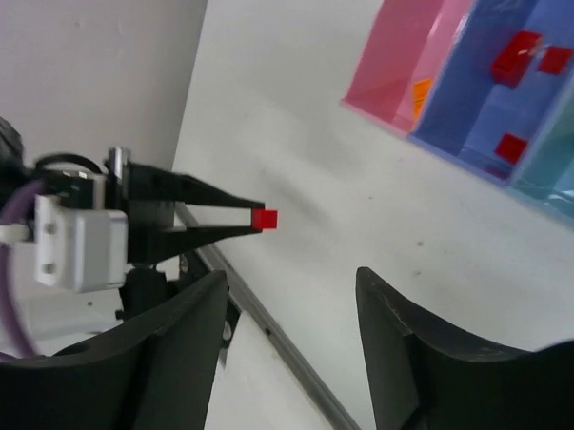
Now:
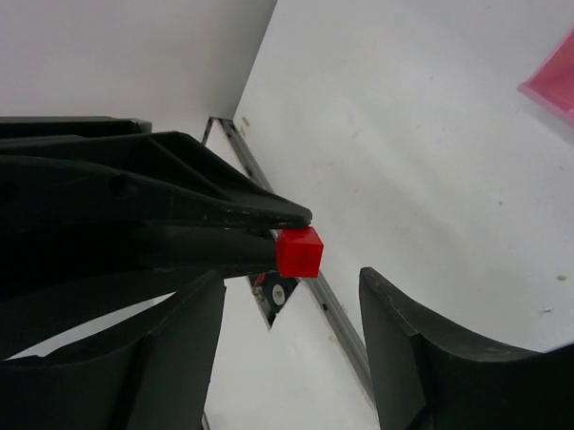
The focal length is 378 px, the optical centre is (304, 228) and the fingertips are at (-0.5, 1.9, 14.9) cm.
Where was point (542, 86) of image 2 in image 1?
[360, 101]
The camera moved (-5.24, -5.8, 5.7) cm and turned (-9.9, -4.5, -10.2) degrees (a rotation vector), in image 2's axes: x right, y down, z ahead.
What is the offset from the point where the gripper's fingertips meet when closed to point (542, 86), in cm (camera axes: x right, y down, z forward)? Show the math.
Same point in image 1: (360, 101)
Lens distortion: small
Corrected for the turn = (360, 101) rotated by (9.9, 4.5, 10.2) degrees = (426, 37)
Disparity in x = 426 - 542 = -116 px
Pixels from centre = 426 - 304 = 122 px
Depth = (focal length × move right - pixels from centre × move ahead) / disparity = (378 × (-5.24) - 122 × 5.7) / (-116) = (-1980.72 - 695.4) / (-116) = -2676.12 / (-116) = 23.1 cm
Right of the camera ≈ 14.8 cm
Down from the camera ≈ -8.8 cm
Offset = (right, down, depth) - fingertips = (14.8, -8.8, 23.1) - (-0.5, 1.9, 14.9) = (15.3, -10.7, 8.2) cm
Would closing now pinch that exact spot? no
